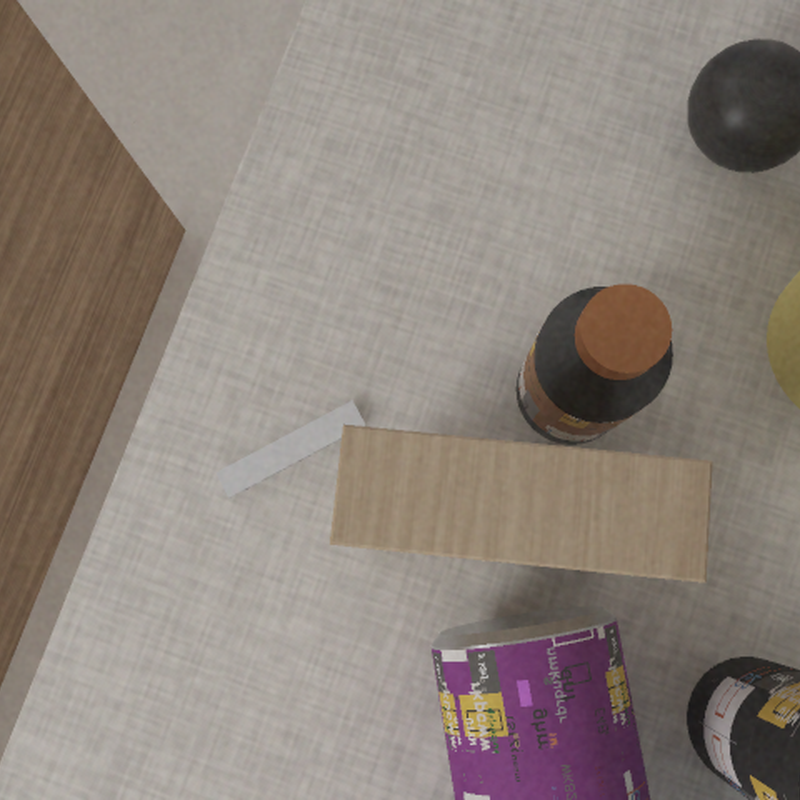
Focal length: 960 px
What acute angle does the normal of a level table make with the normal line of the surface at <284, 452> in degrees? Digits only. 0
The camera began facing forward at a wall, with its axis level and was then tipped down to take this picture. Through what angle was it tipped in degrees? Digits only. 81
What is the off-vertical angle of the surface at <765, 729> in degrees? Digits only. 0
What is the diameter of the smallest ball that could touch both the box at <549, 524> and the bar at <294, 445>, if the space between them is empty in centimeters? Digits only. 2.1
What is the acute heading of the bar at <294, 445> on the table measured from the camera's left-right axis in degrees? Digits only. 28
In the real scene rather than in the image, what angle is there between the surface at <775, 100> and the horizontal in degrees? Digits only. 21
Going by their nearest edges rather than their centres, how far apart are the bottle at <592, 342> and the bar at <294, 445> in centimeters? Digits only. 6.9
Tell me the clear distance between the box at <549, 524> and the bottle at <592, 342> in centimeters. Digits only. 2.2
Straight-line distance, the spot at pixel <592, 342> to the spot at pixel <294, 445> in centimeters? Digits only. 16.4
